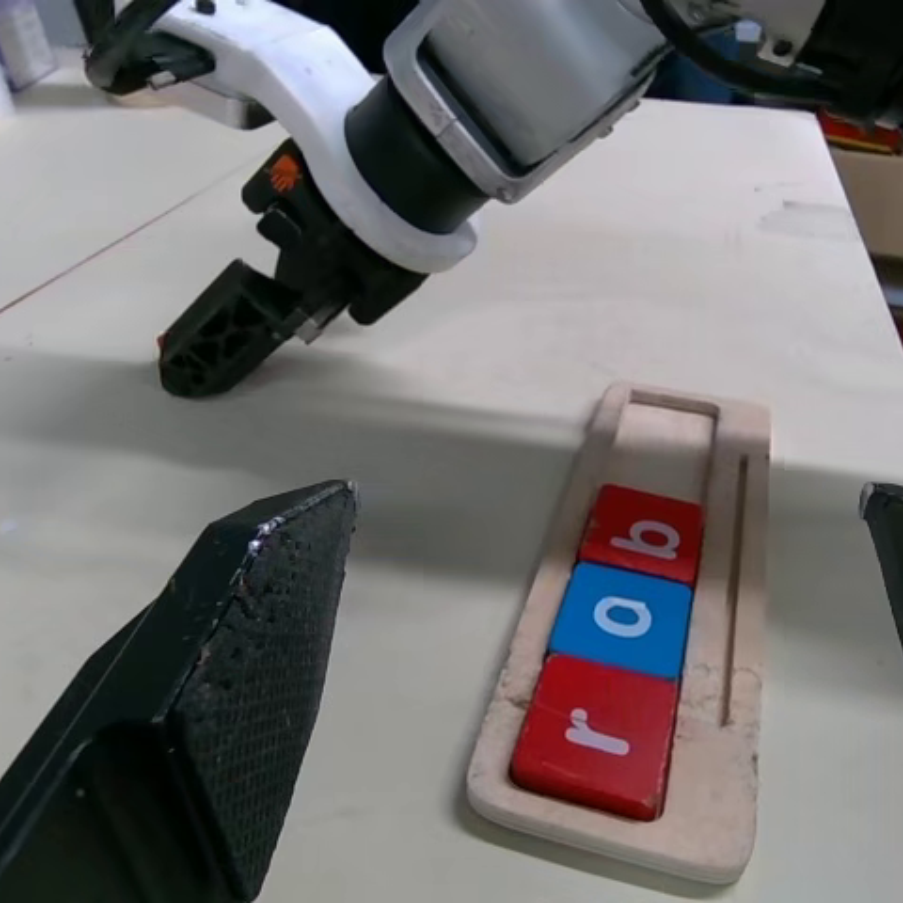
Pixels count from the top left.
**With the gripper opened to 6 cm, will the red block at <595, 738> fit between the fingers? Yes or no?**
Yes.

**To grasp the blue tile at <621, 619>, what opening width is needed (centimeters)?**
3.1 cm.

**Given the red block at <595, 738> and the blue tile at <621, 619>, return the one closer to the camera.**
The red block.

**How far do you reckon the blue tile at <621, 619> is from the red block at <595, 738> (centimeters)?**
3.4 cm.

